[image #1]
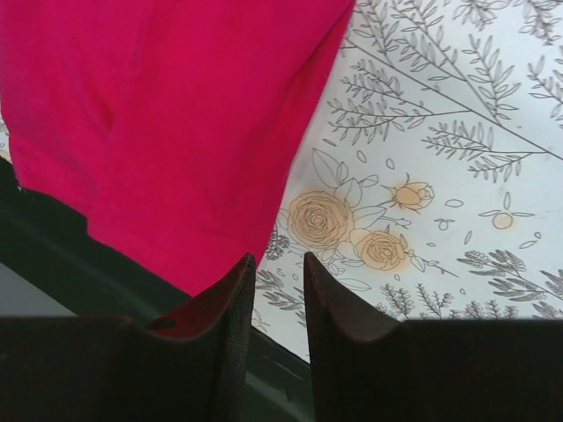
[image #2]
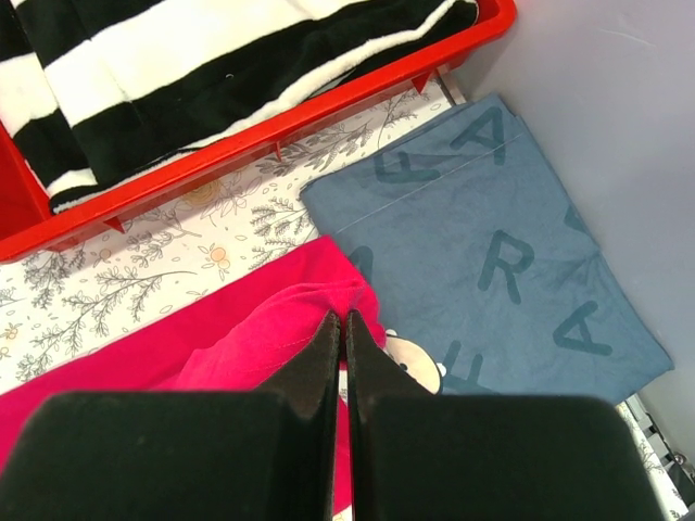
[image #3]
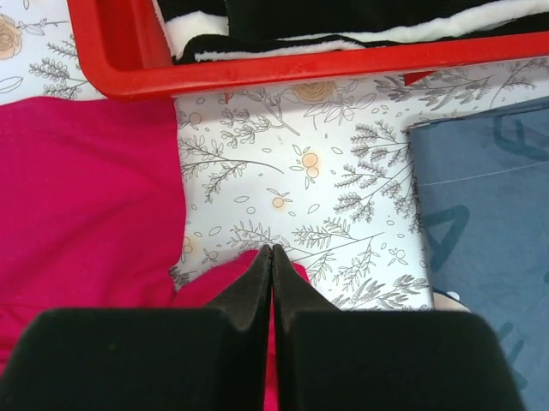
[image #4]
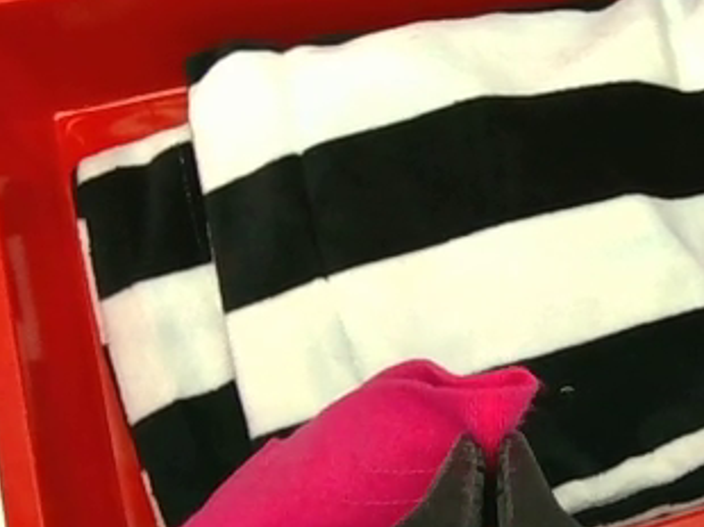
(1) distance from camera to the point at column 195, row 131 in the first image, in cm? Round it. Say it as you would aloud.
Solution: Twenty centimetres
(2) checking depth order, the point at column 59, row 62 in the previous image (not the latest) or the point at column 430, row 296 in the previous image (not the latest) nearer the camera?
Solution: The point at column 59, row 62 in the previous image (not the latest)
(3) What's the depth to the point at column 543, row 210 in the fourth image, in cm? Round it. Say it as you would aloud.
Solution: Thirty-seven centimetres
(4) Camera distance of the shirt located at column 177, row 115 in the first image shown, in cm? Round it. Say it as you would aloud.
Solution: Twenty centimetres
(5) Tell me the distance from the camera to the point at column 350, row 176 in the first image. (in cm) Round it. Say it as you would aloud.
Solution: Nineteen centimetres
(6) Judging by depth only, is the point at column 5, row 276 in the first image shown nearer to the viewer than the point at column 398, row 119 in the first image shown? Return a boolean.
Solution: False
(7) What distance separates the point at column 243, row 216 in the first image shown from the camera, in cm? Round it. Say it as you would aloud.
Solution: Twenty-two centimetres
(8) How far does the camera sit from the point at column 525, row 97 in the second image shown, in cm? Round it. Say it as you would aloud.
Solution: Thirty-eight centimetres
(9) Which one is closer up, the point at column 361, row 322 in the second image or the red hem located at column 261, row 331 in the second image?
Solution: The point at column 361, row 322 in the second image
